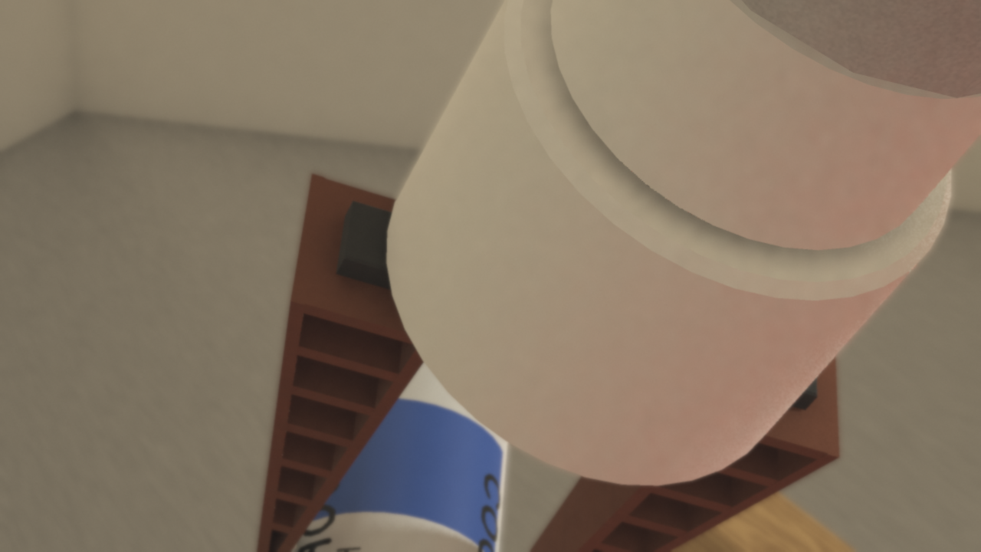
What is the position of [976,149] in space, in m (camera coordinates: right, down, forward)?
(0.911, -0.237, 3.916)

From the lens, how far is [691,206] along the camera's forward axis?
322mm

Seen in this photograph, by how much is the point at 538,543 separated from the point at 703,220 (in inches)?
6.73

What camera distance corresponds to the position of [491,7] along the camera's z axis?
409.6cm

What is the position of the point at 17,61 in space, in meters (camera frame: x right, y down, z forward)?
(-0.946, -0.428, 4.169)

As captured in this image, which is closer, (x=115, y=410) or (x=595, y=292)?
(x=595, y=292)

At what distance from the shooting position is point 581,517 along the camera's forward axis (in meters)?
0.45

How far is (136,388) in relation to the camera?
3.07 m

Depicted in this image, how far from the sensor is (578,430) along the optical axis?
1.178 feet

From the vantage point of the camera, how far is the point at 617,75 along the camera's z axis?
0.32 m

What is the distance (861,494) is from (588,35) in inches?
100.23

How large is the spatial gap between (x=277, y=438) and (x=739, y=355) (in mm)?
119

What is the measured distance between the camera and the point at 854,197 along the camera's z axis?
1.043 feet

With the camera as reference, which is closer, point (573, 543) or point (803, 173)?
point (803, 173)

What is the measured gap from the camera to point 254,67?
14.060 feet

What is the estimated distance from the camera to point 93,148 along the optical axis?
13.725 ft

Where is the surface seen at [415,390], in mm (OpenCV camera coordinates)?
(-18, 27, 493)

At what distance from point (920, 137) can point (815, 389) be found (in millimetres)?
105

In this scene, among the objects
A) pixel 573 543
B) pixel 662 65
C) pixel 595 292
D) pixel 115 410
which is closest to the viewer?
pixel 662 65

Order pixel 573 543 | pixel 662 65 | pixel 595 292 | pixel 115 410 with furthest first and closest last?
pixel 115 410 → pixel 573 543 → pixel 595 292 → pixel 662 65

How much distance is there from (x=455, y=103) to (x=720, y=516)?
0.389ft

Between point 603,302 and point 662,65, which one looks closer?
point 662,65

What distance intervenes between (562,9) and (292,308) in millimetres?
83
